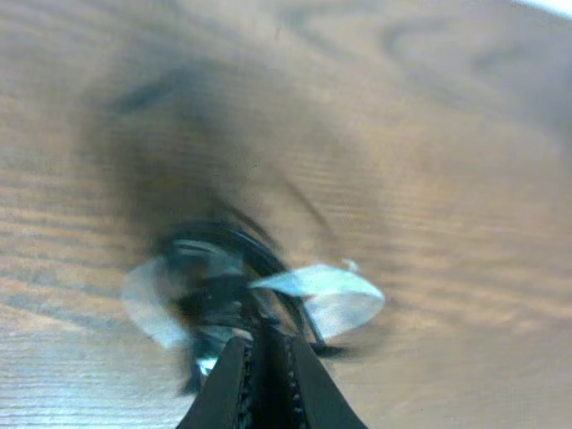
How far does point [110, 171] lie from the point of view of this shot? From the lens, point [110, 171] is about 25.7 cm away.
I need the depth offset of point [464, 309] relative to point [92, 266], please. How much farther point [464, 309] is than point [92, 266] from the camera: 9.5 cm.
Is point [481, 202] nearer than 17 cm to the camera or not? nope
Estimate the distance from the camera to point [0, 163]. Point [0, 163] sits 23.4 cm from the camera.
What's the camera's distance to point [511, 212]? The distance between the camera and point [511, 212] comes out to 38.0 cm.
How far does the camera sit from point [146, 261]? The distance between the lens and point [146, 261] is 25.3 cm.
